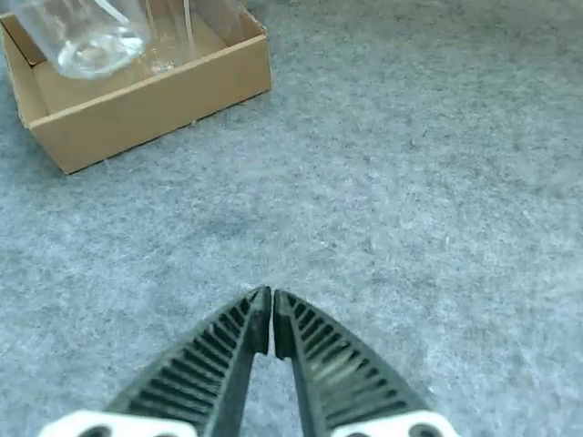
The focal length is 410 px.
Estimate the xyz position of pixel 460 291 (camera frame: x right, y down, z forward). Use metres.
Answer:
(0.076, 0.035, 0.196)

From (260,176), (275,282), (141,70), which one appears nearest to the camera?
(275,282)

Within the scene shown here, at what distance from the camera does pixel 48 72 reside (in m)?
0.325

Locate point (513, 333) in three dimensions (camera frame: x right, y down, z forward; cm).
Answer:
(9.4, 5.1, 18.3)

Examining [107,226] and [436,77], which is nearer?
[107,226]

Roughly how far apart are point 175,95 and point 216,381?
8.33 inches

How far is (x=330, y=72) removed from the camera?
0.996ft

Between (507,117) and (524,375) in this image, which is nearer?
(524,375)

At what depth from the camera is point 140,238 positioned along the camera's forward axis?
22.7 cm

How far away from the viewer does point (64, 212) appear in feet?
0.795

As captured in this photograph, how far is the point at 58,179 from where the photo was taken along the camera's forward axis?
0.847ft

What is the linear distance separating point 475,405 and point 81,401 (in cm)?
16.6

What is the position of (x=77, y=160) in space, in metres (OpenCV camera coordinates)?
(-0.138, -0.036, 0.254)

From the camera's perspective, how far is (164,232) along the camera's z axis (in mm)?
229

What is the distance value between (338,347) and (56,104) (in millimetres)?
299

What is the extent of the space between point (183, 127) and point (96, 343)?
0.489ft

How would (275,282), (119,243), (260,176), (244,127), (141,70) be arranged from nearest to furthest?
(275,282) → (119,243) → (260,176) → (244,127) → (141,70)

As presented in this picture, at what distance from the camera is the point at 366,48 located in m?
0.318

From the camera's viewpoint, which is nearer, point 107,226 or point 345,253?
point 345,253

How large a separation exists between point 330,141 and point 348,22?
14.0 centimetres

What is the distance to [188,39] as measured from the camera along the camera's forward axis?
33.9cm

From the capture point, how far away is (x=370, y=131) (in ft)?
0.866

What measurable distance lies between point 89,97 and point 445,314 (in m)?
0.282
